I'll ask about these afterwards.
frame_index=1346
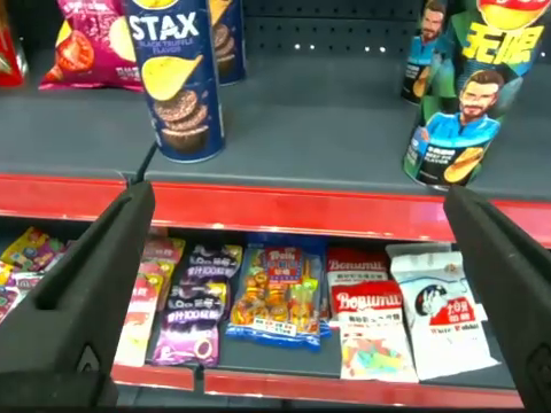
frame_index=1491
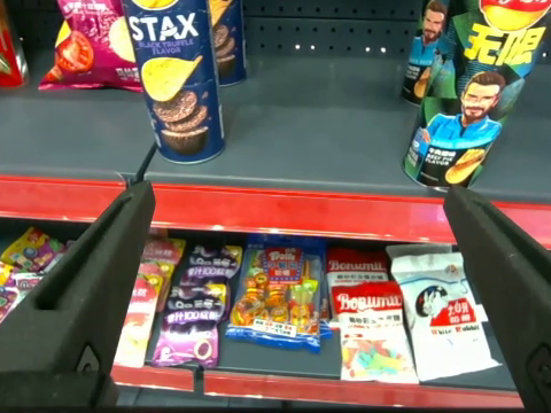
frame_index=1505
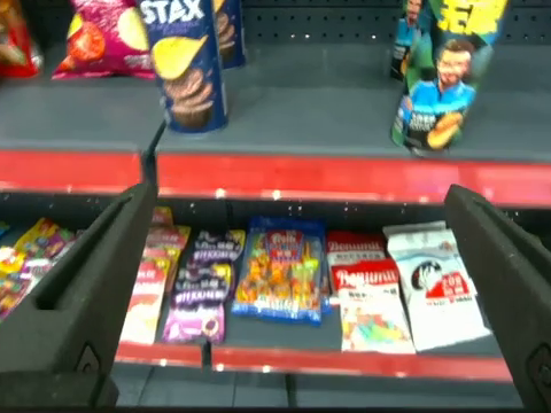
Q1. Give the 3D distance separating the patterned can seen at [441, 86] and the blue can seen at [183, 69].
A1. About 224 mm

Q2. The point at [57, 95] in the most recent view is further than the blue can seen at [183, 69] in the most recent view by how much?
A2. About 125 mm

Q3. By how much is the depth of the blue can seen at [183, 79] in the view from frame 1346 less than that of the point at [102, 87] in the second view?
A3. 163 mm

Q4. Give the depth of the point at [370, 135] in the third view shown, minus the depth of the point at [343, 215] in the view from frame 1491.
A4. 57 mm

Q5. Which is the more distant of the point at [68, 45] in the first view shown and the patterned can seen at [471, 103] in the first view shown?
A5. The point at [68, 45] in the first view shown

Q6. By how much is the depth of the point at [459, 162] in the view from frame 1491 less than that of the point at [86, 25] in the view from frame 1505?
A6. 156 mm

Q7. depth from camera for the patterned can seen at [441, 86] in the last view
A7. About 315 mm

